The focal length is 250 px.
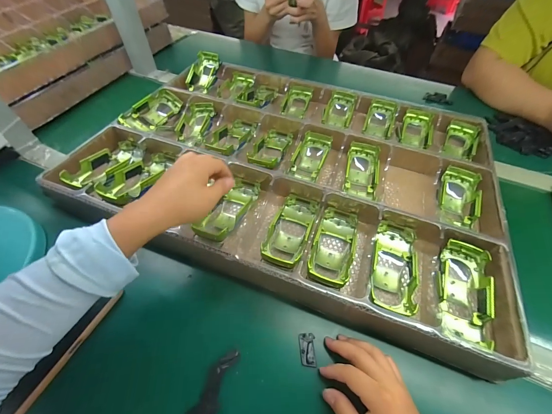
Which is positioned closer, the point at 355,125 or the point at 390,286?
the point at 390,286

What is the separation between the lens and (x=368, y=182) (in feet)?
1.448

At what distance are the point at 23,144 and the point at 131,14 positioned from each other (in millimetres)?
357

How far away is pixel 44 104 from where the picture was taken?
19.78 inches

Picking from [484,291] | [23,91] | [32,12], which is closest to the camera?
[484,291]

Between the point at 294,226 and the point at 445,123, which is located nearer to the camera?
the point at 294,226

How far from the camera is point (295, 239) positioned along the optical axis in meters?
0.363

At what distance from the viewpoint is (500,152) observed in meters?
0.519

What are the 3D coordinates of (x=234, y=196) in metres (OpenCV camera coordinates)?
(-0.068, -0.017, 0.412)

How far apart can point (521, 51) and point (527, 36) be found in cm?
2.9

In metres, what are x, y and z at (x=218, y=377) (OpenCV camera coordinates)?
(-0.062, 0.185, 0.274)

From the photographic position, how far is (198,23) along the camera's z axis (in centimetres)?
179.1

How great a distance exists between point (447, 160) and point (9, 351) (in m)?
0.586

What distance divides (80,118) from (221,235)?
51.3 centimetres

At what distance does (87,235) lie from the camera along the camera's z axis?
0.229 m

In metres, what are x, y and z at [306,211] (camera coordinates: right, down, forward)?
(0.048, 0.007, 0.399)

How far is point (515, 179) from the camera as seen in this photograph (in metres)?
0.489

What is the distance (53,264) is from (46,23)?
72.1 centimetres

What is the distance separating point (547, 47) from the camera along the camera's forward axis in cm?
58.6

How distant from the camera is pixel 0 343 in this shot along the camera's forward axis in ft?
0.651

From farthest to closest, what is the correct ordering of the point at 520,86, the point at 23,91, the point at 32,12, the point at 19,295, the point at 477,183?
the point at 32,12
the point at 520,86
the point at 23,91
the point at 477,183
the point at 19,295

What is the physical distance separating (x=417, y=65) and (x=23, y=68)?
1.983 m

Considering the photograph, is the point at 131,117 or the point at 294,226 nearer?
the point at 294,226
